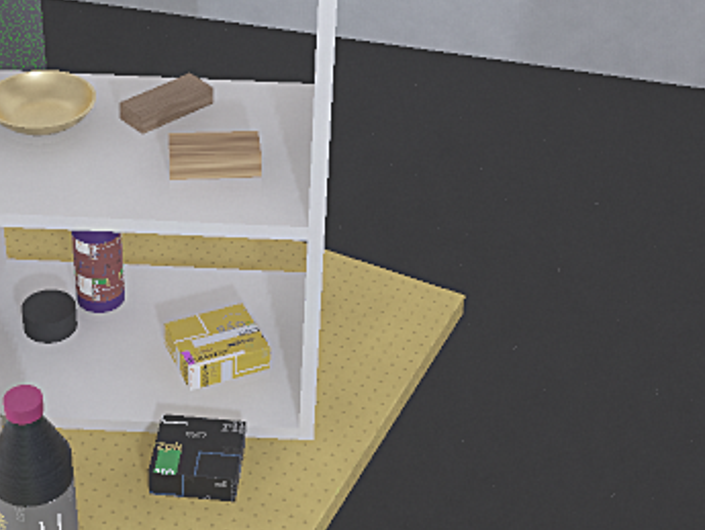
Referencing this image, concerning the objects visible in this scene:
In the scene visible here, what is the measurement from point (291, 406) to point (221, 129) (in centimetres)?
27.7

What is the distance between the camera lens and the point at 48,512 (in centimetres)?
107.2

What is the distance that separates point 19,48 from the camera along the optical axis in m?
2.59

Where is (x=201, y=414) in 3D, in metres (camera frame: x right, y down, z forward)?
(-0.146, 0.143, 1.311)

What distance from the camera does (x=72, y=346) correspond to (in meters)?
1.38

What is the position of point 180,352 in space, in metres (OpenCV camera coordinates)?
(-0.169, 0.086, 1.335)

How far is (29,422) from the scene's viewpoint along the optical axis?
1.03m

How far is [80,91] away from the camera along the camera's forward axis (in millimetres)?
1280

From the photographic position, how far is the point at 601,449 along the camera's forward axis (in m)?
2.36

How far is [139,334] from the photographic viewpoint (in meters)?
1.40

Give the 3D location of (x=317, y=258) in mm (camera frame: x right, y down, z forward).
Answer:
(-30, -5, 1177)

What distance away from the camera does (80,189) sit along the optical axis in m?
1.18

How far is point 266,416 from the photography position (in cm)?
131.4
